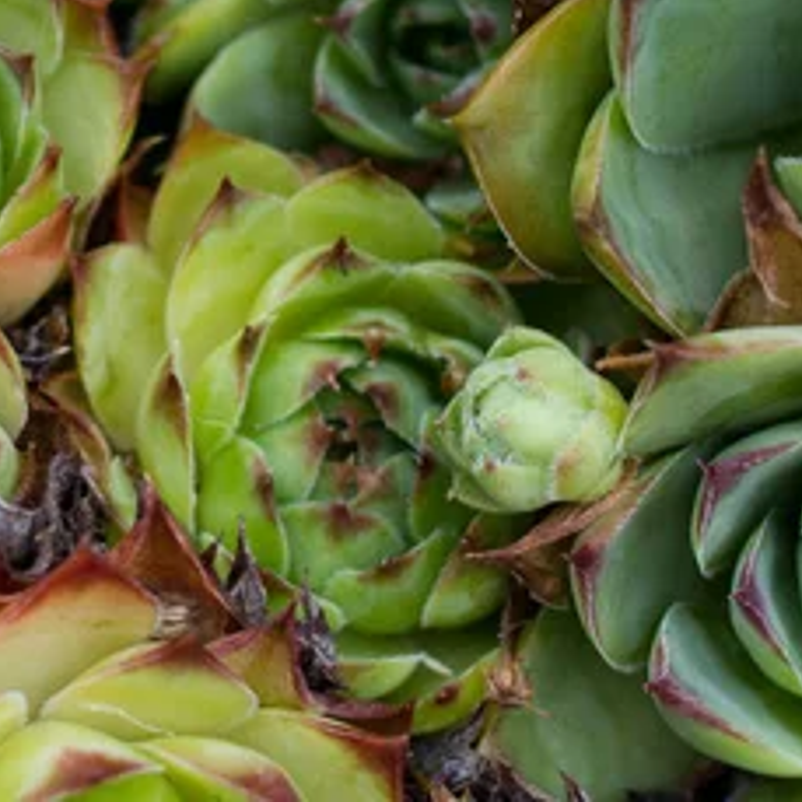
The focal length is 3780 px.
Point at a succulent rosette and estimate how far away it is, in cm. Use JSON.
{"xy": [306, 401], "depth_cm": 37.9}
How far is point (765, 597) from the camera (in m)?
0.358
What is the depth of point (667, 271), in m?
0.370
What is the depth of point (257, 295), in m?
0.391
